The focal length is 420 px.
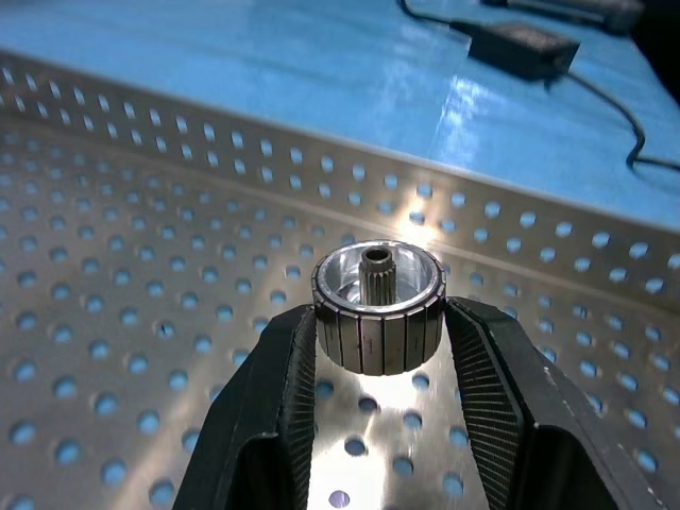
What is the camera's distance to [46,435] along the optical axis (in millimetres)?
129

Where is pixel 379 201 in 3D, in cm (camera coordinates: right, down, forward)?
(1.9, -2.6, 19.6)

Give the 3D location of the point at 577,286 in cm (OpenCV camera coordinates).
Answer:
(10.8, 1.3, 18.9)

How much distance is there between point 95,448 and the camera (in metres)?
0.128

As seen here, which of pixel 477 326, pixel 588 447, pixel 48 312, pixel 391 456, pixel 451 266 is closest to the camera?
pixel 588 447

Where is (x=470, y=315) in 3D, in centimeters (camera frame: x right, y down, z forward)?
(2.7, 1.2, 8.6)

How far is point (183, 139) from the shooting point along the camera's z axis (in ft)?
0.676

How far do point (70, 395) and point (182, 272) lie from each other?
61 mm

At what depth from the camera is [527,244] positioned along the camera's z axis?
0.185m

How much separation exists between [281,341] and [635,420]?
5.67 inches

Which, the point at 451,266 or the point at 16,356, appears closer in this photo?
the point at 16,356

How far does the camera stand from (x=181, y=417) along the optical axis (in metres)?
0.137

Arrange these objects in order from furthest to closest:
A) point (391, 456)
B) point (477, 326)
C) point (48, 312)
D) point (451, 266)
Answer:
point (451, 266) > point (48, 312) > point (391, 456) > point (477, 326)

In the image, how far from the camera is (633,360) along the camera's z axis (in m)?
0.168

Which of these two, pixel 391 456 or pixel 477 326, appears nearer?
pixel 477 326

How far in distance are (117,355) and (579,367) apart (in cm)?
17.5

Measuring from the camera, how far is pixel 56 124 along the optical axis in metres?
0.227

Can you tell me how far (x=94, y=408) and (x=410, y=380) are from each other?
0.106 meters

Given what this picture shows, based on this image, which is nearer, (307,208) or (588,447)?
(588,447)

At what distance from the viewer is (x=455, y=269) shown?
0.630 feet

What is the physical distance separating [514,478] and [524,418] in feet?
0.034

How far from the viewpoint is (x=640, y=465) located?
5.46 inches

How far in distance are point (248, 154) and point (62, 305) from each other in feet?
0.331
